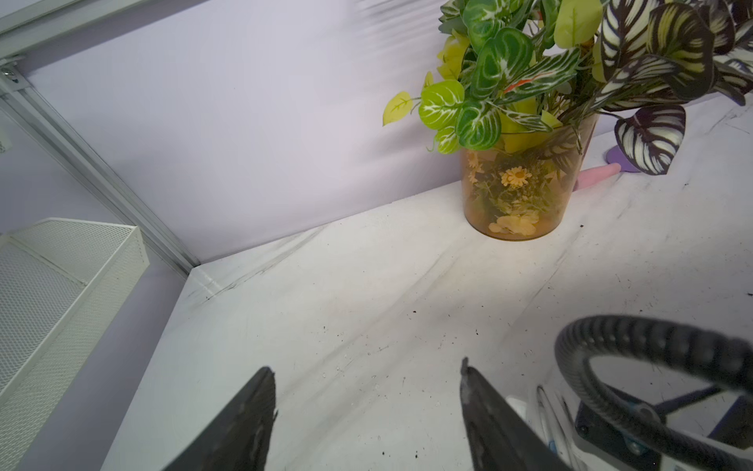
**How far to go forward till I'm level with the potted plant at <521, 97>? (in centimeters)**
16 centimeters

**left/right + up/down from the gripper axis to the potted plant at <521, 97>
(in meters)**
Right 0.12 meters, then up 0.08 meters

